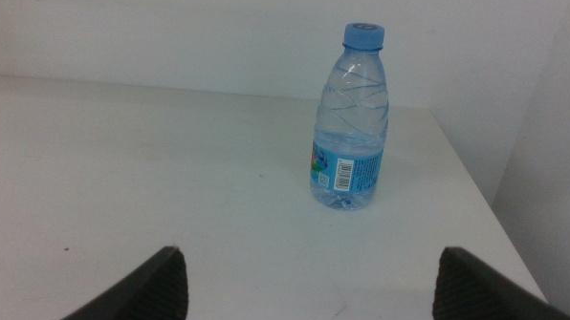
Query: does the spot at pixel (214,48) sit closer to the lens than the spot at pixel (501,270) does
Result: No
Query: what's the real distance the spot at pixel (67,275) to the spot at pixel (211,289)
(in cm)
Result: 10.6 cm
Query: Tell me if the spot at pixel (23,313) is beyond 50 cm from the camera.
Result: No
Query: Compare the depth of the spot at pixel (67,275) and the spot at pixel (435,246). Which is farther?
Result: The spot at pixel (435,246)
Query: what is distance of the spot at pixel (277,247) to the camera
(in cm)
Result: 36.4 cm
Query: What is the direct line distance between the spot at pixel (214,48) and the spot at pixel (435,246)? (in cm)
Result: 40.3 cm
